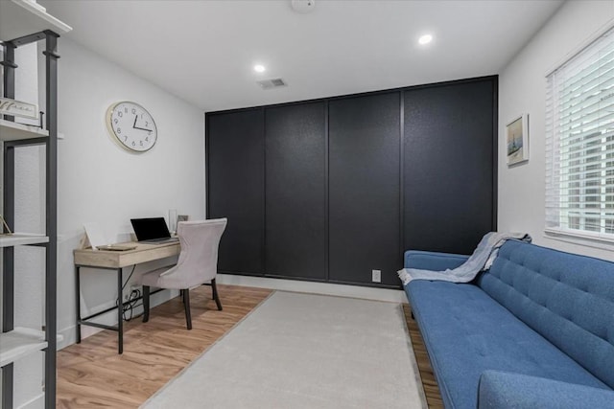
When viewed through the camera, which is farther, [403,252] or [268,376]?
[403,252]

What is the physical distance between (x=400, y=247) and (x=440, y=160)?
106cm

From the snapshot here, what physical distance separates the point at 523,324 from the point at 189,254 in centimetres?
247

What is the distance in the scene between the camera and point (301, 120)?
135 inches

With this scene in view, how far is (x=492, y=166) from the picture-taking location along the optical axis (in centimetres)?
279

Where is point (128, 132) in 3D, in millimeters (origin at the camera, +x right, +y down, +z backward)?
(-1760, -708, -2654)

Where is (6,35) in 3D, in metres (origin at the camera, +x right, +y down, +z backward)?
(-1.33, -0.75, -1.20)

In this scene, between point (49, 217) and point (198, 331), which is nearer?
point (49, 217)

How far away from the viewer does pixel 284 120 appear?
350cm

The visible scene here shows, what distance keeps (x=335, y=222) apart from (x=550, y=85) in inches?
87.6

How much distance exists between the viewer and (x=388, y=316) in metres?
2.70

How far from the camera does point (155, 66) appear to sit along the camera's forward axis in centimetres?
257

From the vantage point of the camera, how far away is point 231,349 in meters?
2.08

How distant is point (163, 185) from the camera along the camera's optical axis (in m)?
3.11

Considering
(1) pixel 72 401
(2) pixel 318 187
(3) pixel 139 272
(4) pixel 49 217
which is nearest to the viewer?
(4) pixel 49 217

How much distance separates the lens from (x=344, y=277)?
128 inches

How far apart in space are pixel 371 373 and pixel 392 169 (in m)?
2.08

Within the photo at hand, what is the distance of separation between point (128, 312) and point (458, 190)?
3612 millimetres

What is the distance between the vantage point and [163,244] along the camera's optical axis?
2490 mm

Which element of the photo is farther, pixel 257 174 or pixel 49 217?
pixel 257 174

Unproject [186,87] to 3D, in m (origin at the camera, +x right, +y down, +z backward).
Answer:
(-1.36, -1.32, -3.04)

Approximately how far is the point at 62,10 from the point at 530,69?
11.3ft

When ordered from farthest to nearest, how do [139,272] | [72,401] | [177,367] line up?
[139,272]
[177,367]
[72,401]
